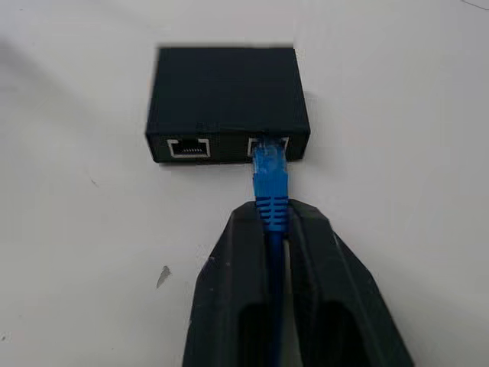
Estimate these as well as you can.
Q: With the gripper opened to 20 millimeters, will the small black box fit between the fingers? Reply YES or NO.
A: NO.
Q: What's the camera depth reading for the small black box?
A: Approximately 113 millimeters.
